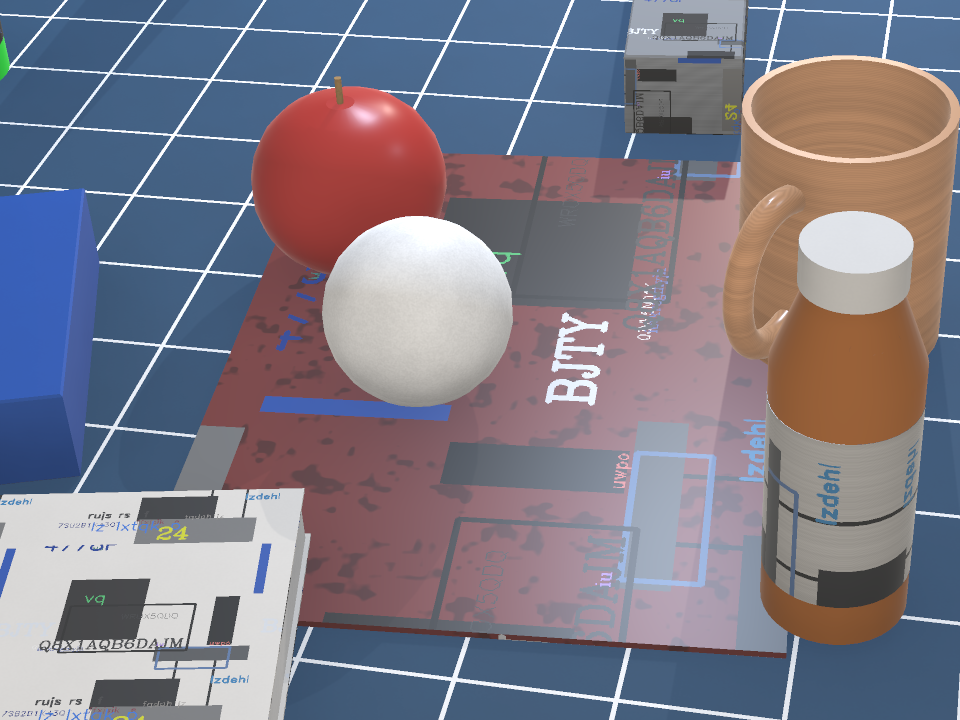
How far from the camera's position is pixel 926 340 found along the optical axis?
2.293ft

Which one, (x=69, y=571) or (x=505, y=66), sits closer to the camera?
(x=69, y=571)

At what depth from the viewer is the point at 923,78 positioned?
68.4 cm

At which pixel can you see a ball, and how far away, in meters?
(417,311), 0.655 meters

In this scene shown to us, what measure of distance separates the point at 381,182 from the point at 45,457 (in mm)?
153

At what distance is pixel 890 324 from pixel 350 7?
0.47m

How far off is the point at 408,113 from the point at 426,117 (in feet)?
0.40

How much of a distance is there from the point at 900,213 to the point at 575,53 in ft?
0.91

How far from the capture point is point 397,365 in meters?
0.66

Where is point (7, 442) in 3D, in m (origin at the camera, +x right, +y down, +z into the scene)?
(-0.156, 0.027, 0.669)

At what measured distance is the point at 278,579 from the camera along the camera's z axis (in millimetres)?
602

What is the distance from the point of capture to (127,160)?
84.7 cm

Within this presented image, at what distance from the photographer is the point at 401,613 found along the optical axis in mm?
616

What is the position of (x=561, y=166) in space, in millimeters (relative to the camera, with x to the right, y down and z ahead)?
(33, -78, 819)

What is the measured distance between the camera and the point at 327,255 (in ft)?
2.41

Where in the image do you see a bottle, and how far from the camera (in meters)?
[843, 435], 0.548 meters

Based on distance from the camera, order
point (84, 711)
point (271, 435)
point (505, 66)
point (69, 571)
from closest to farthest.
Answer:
point (84, 711), point (69, 571), point (271, 435), point (505, 66)

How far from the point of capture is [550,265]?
30.02 inches

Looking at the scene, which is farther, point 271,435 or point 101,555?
point 271,435
